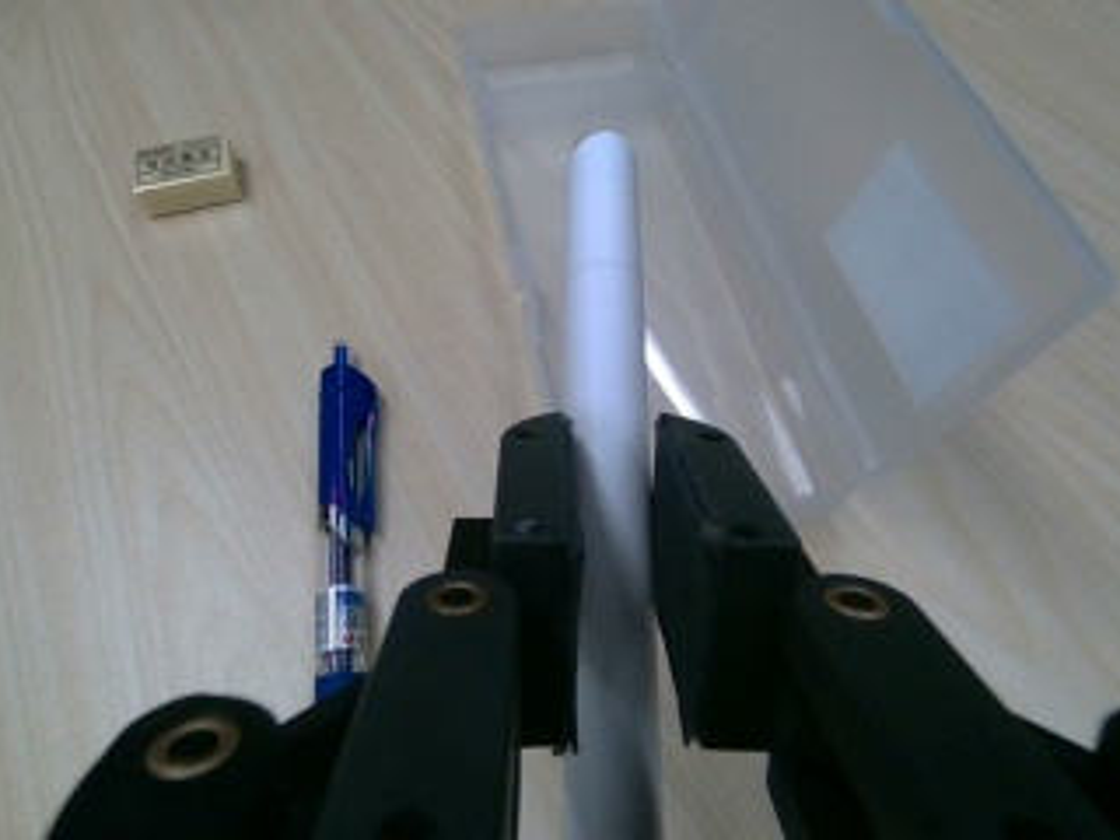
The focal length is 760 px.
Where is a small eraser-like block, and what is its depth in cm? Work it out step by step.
Pixel: (187, 173)
Edge pixels: (133, 186), (236, 165)
Apparent span = sqrt((236 - 133)**2 + (186 - 165)**2) = 105 px
Real span ~ 3.4 cm
Distance from the camera = focal length * real span / apparent span = 760 * 3.4 / 105 = 24.6 cm
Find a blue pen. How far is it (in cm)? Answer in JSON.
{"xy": [348, 390], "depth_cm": 21.0}
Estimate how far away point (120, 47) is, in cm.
30.8
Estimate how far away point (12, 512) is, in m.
0.202
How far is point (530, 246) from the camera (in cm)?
25.1
